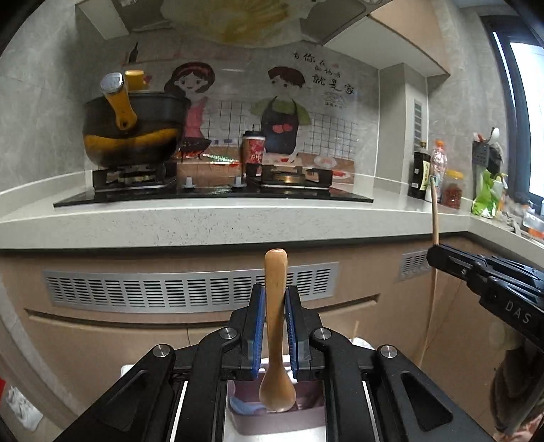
1. From the camera, how far is the dark wok at <130, 132>, in meters?
0.357 metres
2. Based on this photo, what's the distance between the dark wok at <130, 132> and the red paper cup at <253, 151>, in meters?
0.468 metres
3. Say how far the surface at <223, 146> is from the light blue utensil at <245, 406>. Use meters.
0.815 metres
